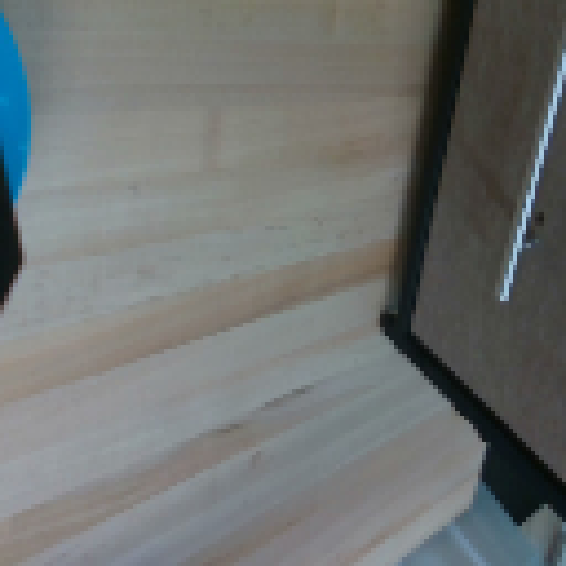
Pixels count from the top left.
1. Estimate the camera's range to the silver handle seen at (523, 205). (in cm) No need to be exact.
47
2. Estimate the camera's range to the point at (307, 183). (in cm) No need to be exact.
49
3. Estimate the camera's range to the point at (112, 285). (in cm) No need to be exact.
41
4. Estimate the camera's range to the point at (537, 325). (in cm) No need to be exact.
48
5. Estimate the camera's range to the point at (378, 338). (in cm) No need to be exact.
63
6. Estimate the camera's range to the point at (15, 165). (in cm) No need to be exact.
30
